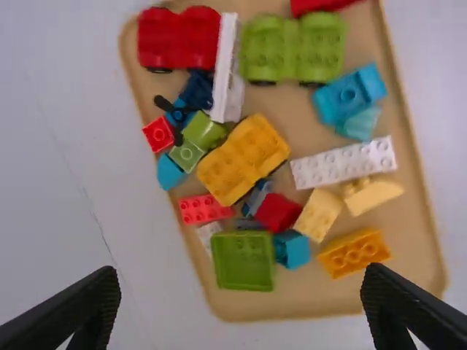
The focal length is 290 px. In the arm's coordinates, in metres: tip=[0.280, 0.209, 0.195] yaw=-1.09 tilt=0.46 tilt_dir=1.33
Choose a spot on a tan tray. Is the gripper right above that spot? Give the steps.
Tan tray: at (292, 305)
Going straight down, the gripper lands at: (314, 180)
Offset right in the picture: about -0.022 m
Offset up in the picture: about -0.155 m
Picture right, in the arm's axes = (cos(yaw), sin(yaw)) = (cos(-1.09), sin(-1.09)) = (0.462, -0.887)
Picture up, in the arm's axes = (-sin(yaw), cos(yaw)) = (0.887, 0.462)
Move = offset right * picture right + offset up * picture up = -0.022 * (0.462, -0.887) + (-0.155) * (0.887, 0.462) = (-0.148, -0.052) m
New position = tip + move = (0.280, 0.209) + (-0.148, -0.052) = (0.132, 0.157) m
Length of the move = sqrt((-0.148)^2 + (-0.052)^2) = 0.157 m
Lined up (within 0.02 m)? 0.157 >= 0.02, so no
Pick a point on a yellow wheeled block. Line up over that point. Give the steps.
Yellow wheeled block: at (244, 157)
Going straight down, the gripper lands at: (314, 180)
Offset right in the picture: about -0.070 m
Offset up in the picture: about 0.024 m
Picture right, in the arm's axes = (cos(yaw), sin(yaw)) = (cos(-1.09), sin(-1.09)) = (0.462, -0.887)
Picture up, in the arm's axes = (-sin(yaw), cos(yaw)) = (0.887, 0.462)
Move = offset right * picture right + offset up * picture up = -0.070 * (0.462, -0.887) + 0.024 * (0.887, 0.462) = (-0.011, 0.073) m
New position = tip + move = (0.280, 0.209) + (-0.011, 0.073) = (0.269, 0.282) m
Length of the move = sqrt((-0.011)^2 + 0.073^2) = 0.074 m
Lined up before the move (within 0.02 m)? 0.074 >= 0.02, so no
